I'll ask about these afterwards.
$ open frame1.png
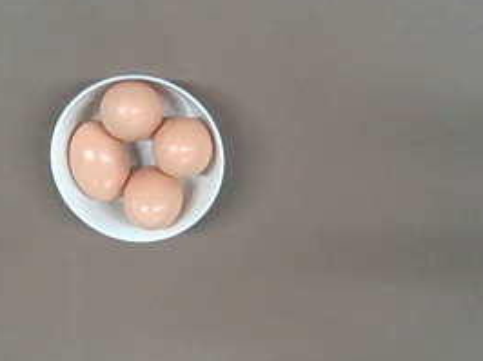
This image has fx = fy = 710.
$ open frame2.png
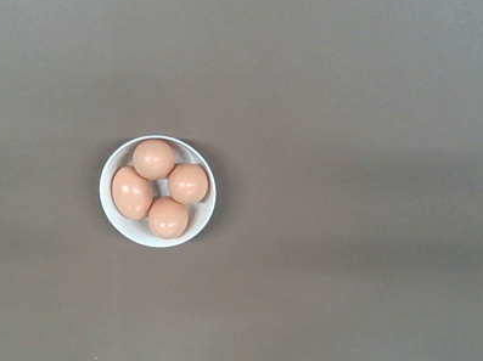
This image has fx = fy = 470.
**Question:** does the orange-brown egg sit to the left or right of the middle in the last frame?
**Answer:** Left

